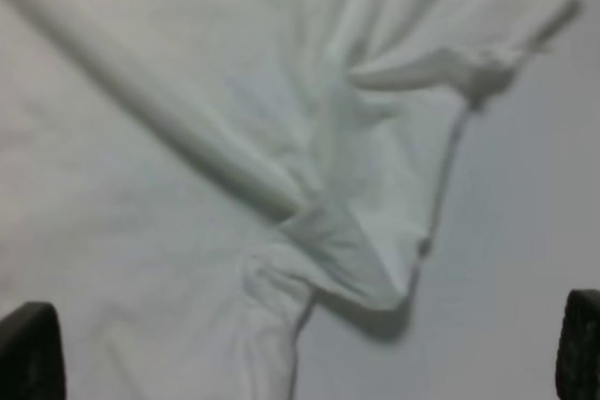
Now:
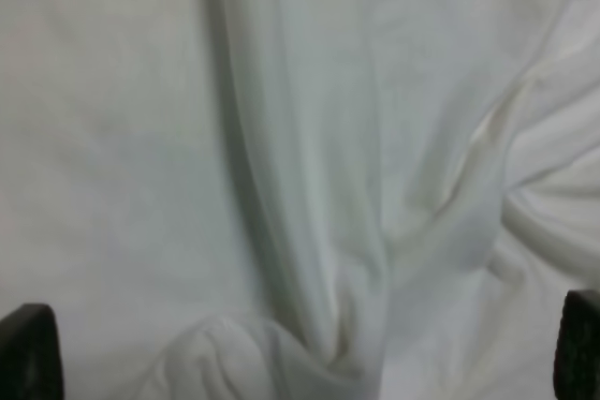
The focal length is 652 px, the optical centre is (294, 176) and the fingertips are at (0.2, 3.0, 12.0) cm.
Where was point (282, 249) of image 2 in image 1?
[248, 181]
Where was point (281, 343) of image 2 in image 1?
[289, 228]
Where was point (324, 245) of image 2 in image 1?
[264, 159]
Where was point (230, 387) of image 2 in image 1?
[291, 277]
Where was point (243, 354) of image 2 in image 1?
[279, 253]
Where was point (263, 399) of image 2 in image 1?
[311, 268]
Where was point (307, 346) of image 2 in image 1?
[296, 212]
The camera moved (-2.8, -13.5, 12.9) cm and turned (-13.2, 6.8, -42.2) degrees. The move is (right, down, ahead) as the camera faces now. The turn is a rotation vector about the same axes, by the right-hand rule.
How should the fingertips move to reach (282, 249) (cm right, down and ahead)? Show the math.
Match in image 1: (248, 181)
Lens distortion: small
With the camera's turn undone = (248, 181) rotated by (13.2, -6.8, 42.2) degrees = (237, -22)
Parallax in y = -22 - 249 = -271 px
Pixels from centre = -22 - 176 = -198 px
Depth = (focal length · move down - pixels from centre · move ahead) / parallax = (652 · (-13.5) - (-198) · 12.9) / (-271) = (-8802 - (-2554.2)) / (-271) = -6247.8 / (-271) = 23.1 cm
Right of the camera = (x - centre x) · depth / focal length = (282 - 294) · 23.1 / 652 = -0.4 cm
Down from the camera = (y - centre y) · depth / focal length = (249 - 176) · 23.1 / 652 = 2.6 cm
From the fingertips = (right, down, depth) - fingertips = (-0.4, 2.6, 23.1) - (0.2, 3.0, 12.0) = (-0.6, -0.4, 11.1) cm
Between the fingers? no
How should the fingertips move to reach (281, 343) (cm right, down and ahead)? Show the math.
Match in image 1: (289, 228)
Lens distortion: small
With the camera's turn undone = (289, 228) rotated by (13.2, -6.8, 42.2) degrees = (237, 45)
Parallax in y = 45 - 343 = -298 px
Pixels from centre = 45 - 176 = -131 px
Depth = (focal length · move down - pixels from centre · move ahead) / parallax = (652 · (-13.5) - (-131) · 12.9) / (-298) = (-8802 - (-1689.9)) / (-298) = -7112.1 / (-298) = 23.9 cm
Right of the camera = (x - centre x) · depth / focal length = (281 - 294) · 23.9 / 652 = -0.5 cm
Down from the camera = (y - centre y) · depth / focal length = (343 - 176) · 23.9 / 652 = 6.1 cm
From the fingertips = (right, down, depth) - fingertips = (-0.5, 6.1, 23.9) - (0.2, 3.0, 12.0) = (-0.7, 3.1, 11.9) cm
Between the fingers? no
